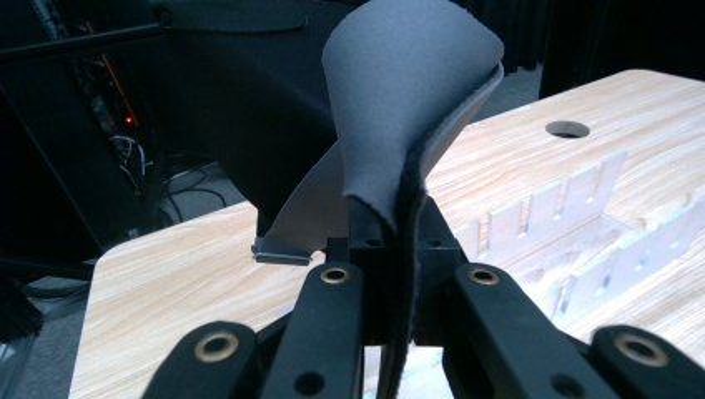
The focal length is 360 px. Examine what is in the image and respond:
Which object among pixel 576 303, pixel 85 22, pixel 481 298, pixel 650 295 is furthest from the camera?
pixel 85 22

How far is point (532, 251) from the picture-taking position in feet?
0.945

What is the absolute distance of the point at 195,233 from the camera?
371mm

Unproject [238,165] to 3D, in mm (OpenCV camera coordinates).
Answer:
(-46, -14, 144)

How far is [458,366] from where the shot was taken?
74mm

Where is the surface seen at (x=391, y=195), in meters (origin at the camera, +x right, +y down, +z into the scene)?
(0.008, -0.001, 0.077)

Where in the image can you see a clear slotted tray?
[574, 241]

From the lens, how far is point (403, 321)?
0.249 ft

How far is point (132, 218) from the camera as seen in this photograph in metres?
1.235

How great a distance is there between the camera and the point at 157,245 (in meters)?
0.362

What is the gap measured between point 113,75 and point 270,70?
1.685 metres

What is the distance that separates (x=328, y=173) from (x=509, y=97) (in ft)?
7.922

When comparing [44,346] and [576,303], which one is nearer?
[576,303]

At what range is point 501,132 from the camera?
464 mm

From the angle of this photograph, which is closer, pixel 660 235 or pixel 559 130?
pixel 660 235

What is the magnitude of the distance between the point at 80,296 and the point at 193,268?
1.125 m

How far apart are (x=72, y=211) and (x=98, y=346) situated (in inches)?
42.56

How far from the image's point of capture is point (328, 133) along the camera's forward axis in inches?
4.46
